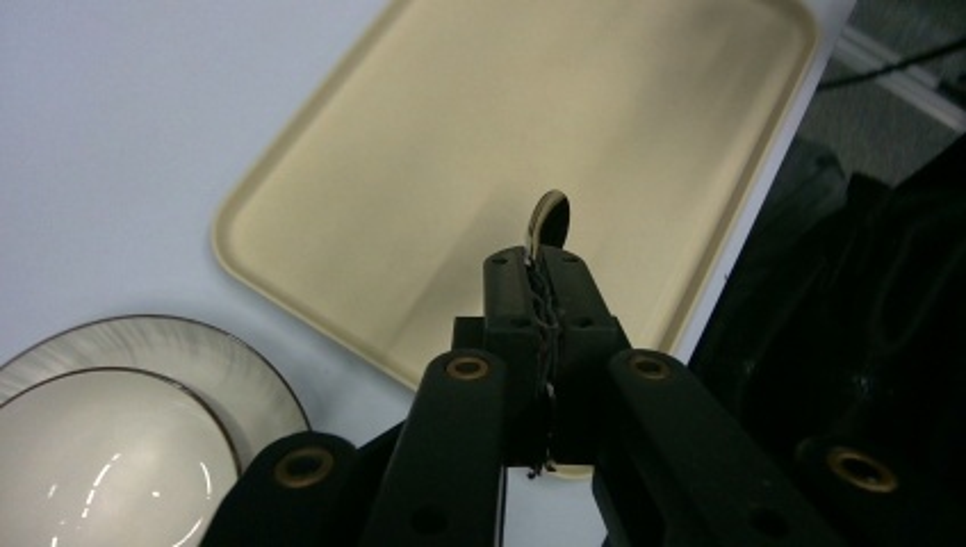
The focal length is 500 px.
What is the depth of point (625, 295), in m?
0.30
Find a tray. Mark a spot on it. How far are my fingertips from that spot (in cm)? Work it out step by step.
Where the fingertips would meet: at (525, 306), depth ≈ 11.4 cm
Tray: at (490, 101), depth ≈ 33.0 cm
Ahead = object depth − fingertip depth = 33.0 − 11.4 = 21.6 cm
Right of the fingertips ≈ -0.4 cm
Down from the fingertips ≈ -12.3 cm
Straight-line distance = √(ahead² + right² + down²) = √(21.6² + (-0.4)² + (-12.3)²) = 24.9 cm
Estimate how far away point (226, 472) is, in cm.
23.3
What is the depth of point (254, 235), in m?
0.29
